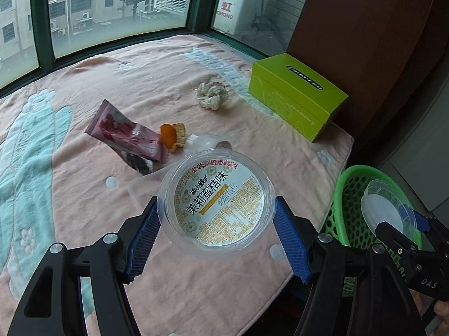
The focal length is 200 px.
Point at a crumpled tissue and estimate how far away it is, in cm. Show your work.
Position in the image: (211, 95)
Opposite edges: (196, 96), (228, 95)
Size in pixels = sqrt((228 - 196)^2 + (96 - 95)^2) = 32 px
True size ≈ 6.6 cm
Distance = focal length * true size / size in pixels = 200 * 6.6 / 32 = 41.2 cm
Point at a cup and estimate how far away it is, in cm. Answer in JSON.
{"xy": [217, 204], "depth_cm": 11.5}
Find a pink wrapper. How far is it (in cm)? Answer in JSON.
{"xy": [126, 136], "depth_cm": 27.2}
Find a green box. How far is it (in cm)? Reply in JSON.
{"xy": [294, 97], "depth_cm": 38.1}
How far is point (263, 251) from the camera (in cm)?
23.4
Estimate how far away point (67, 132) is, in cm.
29.7
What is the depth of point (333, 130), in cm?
44.0
